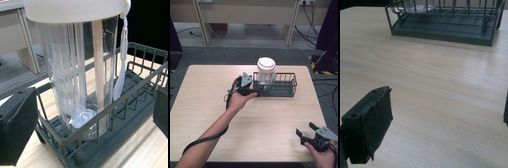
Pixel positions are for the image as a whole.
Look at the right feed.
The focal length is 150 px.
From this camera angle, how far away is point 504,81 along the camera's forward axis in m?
0.20

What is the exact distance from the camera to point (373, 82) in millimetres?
232

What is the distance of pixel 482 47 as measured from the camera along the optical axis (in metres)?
0.28

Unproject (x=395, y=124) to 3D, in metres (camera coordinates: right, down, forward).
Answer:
(-0.031, 0.044, 0.168)

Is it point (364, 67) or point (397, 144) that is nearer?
point (397, 144)

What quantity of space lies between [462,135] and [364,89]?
0.15 m

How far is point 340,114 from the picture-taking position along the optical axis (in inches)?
7.47

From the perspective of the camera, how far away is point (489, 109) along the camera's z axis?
6.60 inches

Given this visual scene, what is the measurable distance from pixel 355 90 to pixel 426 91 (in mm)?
102

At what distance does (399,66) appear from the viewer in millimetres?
257

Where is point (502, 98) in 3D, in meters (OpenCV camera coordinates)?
(0.094, 0.018, 0.177)

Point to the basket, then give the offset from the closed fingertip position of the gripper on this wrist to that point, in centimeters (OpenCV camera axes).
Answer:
(446, 21), offset (3.1, -13.6, 20.1)

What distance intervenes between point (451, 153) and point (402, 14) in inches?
13.22

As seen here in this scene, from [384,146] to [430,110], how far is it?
6.2 cm

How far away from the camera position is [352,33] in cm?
40.4

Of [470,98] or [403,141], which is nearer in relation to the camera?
[403,141]

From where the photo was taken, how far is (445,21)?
12.30 inches

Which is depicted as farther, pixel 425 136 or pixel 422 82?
pixel 422 82
